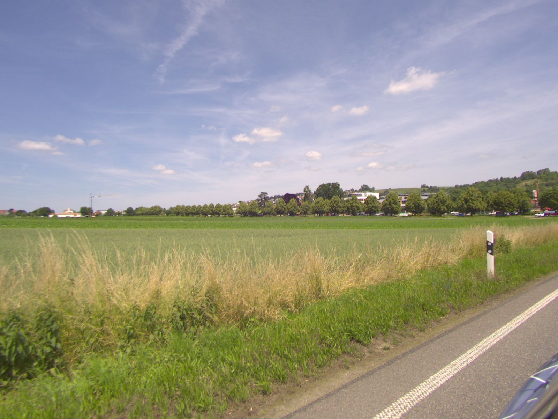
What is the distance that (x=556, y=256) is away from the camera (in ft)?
33.8

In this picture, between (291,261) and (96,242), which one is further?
(96,242)

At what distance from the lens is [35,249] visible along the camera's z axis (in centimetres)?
1280

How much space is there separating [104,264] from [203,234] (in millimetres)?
12566

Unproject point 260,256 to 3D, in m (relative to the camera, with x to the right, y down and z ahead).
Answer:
(-0.60, 1.44, 11.10)

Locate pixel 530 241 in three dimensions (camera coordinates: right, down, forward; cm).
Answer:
(937, 113, 1342)

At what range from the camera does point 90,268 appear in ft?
27.8

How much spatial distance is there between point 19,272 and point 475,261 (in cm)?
1066

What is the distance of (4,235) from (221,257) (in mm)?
14171

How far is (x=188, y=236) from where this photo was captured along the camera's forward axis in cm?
1930

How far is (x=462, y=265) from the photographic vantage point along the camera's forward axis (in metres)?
7.75

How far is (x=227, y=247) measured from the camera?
13.8 metres

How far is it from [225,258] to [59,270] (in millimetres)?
4205

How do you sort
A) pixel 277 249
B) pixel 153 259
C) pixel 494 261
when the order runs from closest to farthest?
pixel 494 261, pixel 153 259, pixel 277 249

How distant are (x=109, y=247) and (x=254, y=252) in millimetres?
6392

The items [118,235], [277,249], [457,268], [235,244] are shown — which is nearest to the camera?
[457,268]

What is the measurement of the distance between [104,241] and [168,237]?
3.31m

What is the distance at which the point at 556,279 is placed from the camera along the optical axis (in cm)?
745

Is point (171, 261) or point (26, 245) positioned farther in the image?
point (26, 245)

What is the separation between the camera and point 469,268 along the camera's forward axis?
7815 mm

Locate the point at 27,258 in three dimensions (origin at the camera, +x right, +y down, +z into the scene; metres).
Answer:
(-7.92, 1.49, 10.55)

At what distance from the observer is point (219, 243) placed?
16872 millimetres

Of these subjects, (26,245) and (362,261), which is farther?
(26,245)
